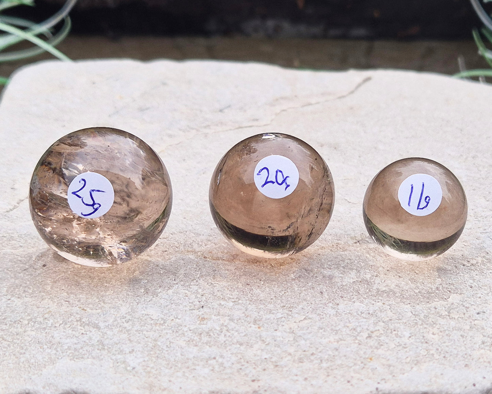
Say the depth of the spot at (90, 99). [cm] about 21.3 centimetres
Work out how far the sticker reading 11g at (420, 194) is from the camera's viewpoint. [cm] about 14.7 centimetres
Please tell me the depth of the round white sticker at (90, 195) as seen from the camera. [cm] about 14.2 centimetres
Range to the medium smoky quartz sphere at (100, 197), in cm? about 14.2 centimetres
